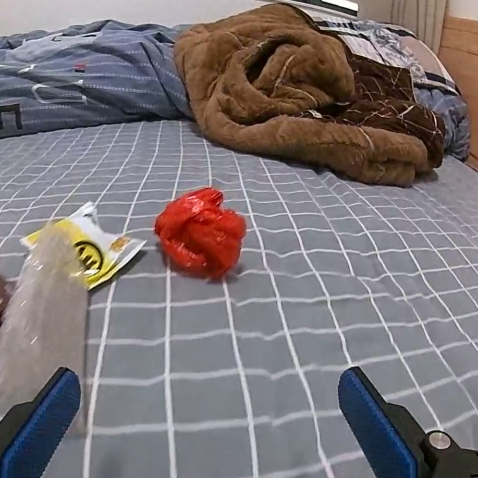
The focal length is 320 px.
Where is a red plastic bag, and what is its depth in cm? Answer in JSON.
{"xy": [199, 234], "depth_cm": 27.0}
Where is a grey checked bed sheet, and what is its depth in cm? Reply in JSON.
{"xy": [220, 469], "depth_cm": 16.2}
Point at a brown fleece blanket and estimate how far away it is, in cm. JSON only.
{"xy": [272, 86], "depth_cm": 59.5}
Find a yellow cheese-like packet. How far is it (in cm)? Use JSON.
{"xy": [104, 253], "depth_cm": 28.4}
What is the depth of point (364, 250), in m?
0.349
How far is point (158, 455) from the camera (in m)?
0.163
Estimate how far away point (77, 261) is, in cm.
25.2
